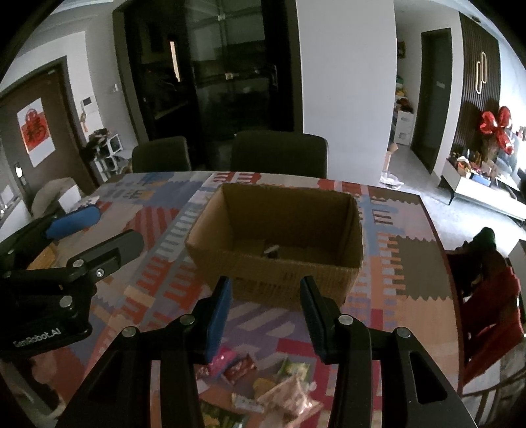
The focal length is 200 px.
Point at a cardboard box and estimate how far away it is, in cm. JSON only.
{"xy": [315, 226], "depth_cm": 37.0}
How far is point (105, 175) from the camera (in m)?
1.734
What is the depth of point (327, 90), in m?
1.005
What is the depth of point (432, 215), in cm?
148.2
